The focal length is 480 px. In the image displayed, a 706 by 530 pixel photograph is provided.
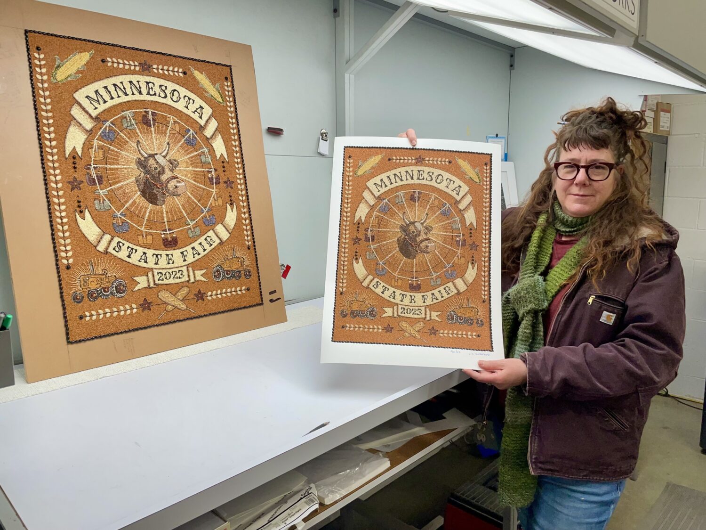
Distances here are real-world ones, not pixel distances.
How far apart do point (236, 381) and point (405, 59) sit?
5.02 feet

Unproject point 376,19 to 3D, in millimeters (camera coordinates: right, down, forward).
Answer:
(92, -947, 1843)

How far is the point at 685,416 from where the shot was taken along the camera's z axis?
2812mm

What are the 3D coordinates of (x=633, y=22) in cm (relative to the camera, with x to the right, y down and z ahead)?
(62, -53, 105)

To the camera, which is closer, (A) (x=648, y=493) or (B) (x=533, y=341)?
(B) (x=533, y=341)

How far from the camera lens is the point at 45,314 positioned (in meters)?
1.01

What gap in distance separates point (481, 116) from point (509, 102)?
0.94ft

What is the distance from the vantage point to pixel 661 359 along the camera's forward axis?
0.99 metres

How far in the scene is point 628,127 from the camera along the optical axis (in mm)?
1119

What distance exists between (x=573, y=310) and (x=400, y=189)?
0.48 meters

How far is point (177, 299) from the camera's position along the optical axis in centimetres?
119

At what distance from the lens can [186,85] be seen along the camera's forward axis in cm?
122

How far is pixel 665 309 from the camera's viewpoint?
0.99 metres

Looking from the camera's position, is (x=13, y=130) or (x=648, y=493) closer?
(x=13, y=130)

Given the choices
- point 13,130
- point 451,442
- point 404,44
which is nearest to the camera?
point 13,130

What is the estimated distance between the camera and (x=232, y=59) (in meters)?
1.32

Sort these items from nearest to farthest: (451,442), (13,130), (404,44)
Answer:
(13,130), (451,442), (404,44)

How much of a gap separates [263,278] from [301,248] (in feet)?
1.22

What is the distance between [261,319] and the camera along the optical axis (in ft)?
4.46

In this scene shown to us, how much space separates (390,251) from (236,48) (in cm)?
74

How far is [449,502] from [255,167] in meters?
1.31

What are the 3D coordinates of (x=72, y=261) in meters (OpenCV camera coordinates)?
(-0.61, -0.01, 1.04)

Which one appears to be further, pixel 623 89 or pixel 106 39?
pixel 623 89
